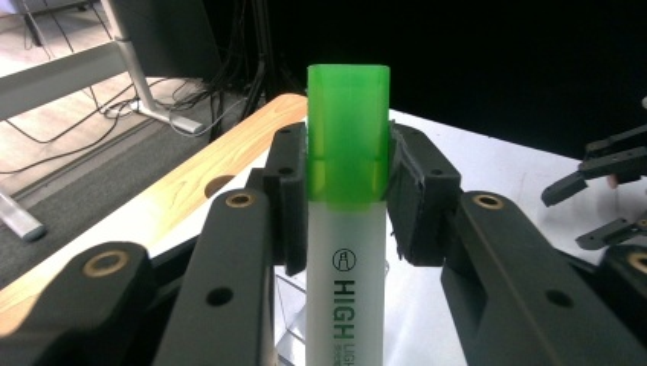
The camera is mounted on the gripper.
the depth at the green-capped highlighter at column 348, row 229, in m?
0.106 meters
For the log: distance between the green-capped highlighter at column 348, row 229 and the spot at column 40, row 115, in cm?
233.0 centimeters
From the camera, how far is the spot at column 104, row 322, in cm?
5.0 centimeters
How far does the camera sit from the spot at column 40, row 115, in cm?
179.7 centimeters
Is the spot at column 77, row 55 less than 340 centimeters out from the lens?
yes
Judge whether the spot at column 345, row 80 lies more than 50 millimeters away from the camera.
yes
